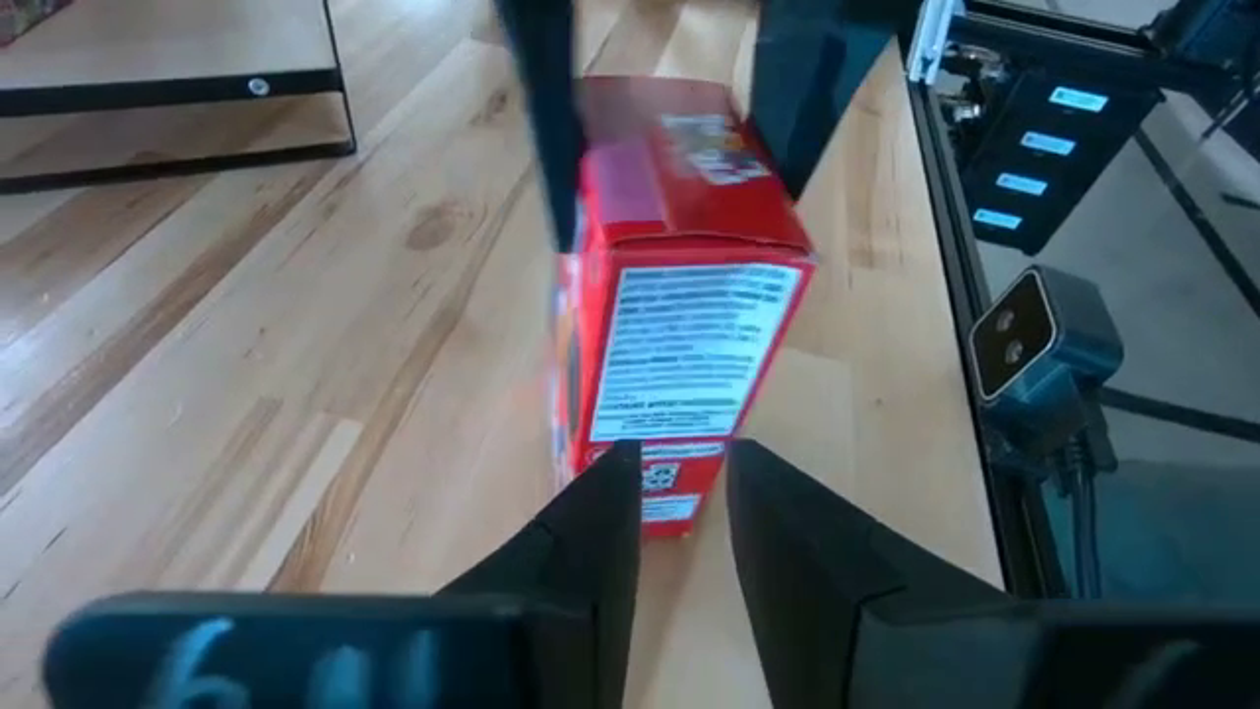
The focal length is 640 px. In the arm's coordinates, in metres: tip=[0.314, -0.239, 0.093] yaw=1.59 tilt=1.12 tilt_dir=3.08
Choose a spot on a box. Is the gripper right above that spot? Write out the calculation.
Box: pixel (684, 272)
Going straight down, the gripper lands at: (615, 669)
Gap right in the image ≈ -0.003 m
Gap up in the image ≈ 0.032 m
Image right, in the arm's axes = (cos(yaw), sin(yaw)) = (cos(1.59), sin(1.59)) = (-0.019, 1.000)
Image up, in the arm's axes = (-sin(yaw), cos(yaw)) = (-1.000, -0.019)
Move = gap right · image right + gap up · image up = -0.003 · (-0.019, 1.000) + 0.032 · (-1.000, -0.019) = (-0.032, -0.004) m
Goal = tip + move = (0.314, -0.239) + (-0.032, -0.004) = (0.282, -0.243) m
Length of the move = √((-0.032)² + (-0.004)²) = 0.032 m
Lined up (within 0.02 m)? 0.032 ≥ 0.02, so no
